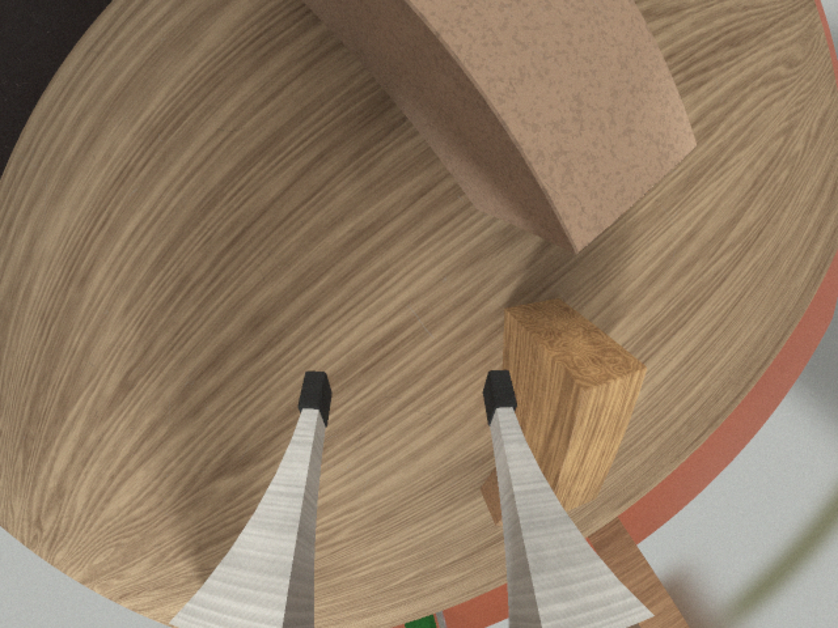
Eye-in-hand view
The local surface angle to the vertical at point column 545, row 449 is 0°.
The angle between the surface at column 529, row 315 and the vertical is 0°.
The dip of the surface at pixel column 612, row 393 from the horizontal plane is 0°.
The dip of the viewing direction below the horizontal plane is 62°.
